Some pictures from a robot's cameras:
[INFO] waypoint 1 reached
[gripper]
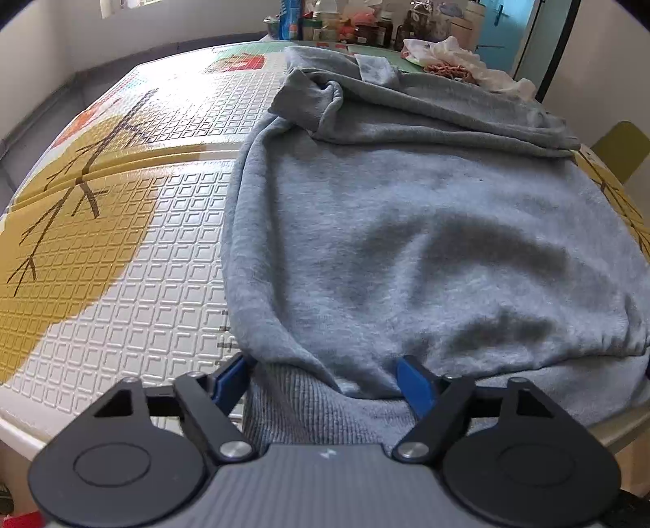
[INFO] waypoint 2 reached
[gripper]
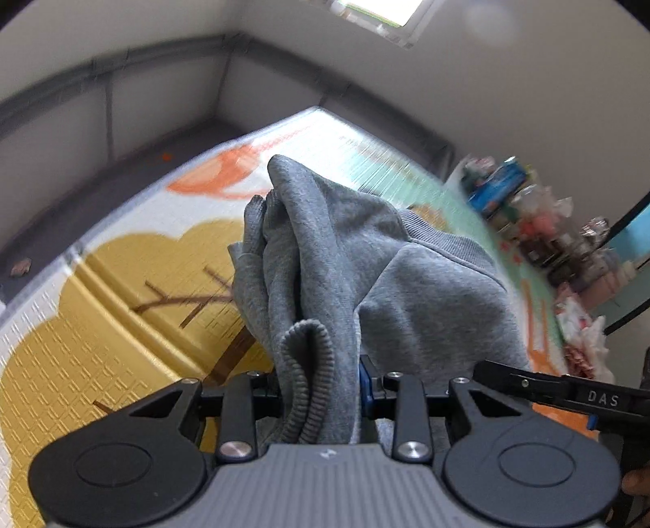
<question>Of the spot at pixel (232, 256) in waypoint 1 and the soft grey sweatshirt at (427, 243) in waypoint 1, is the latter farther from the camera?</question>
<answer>yes</answer>
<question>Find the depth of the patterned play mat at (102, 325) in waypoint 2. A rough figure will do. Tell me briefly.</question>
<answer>22 cm, roughly.</answer>
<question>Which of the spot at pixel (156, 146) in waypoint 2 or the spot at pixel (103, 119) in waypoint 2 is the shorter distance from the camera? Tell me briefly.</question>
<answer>The spot at pixel (103, 119) in waypoint 2, it seems.</answer>
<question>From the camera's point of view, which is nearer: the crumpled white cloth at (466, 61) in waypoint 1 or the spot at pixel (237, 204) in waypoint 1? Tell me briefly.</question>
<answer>Going with the spot at pixel (237, 204) in waypoint 1.</answer>
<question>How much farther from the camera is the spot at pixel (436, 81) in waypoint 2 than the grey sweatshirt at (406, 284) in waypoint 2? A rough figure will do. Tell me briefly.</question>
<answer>The spot at pixel (436, 81) in waypoint 2 is farther by 88 cm.</answer>
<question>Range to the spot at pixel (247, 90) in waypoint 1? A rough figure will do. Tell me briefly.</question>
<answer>I'd say 38 cm.</answer>
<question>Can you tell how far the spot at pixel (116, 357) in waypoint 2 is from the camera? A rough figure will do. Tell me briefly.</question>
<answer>The camera is 21 cm from the spot at pixel (116, 357) in waypoint 2.</answer>
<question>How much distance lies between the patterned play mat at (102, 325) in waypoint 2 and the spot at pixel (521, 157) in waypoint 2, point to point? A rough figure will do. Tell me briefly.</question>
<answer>I'd say 151 cm.</answer>
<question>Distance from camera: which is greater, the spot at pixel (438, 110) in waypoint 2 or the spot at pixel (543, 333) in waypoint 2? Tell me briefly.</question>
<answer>The spot at pixel (438, 110) in waypoint 2 is further away.</answer>
